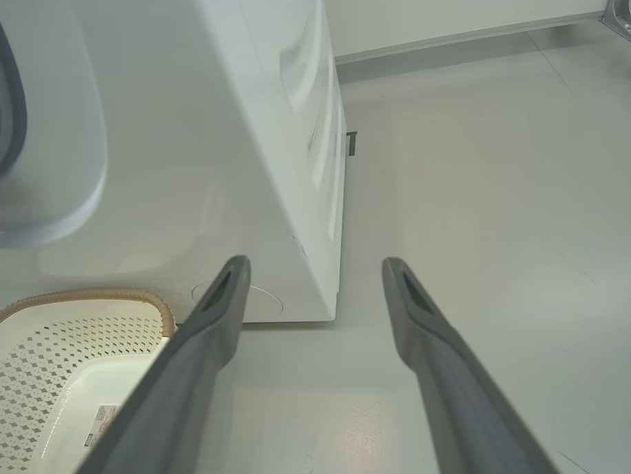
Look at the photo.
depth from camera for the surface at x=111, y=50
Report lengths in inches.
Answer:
7.8
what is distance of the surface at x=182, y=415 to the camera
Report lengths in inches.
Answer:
2.5
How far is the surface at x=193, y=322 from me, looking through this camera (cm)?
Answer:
8.2
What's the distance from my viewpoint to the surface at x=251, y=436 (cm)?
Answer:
39.2
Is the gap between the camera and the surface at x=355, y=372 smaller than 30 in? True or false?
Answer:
True.
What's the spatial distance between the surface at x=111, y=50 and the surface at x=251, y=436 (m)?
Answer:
0.407
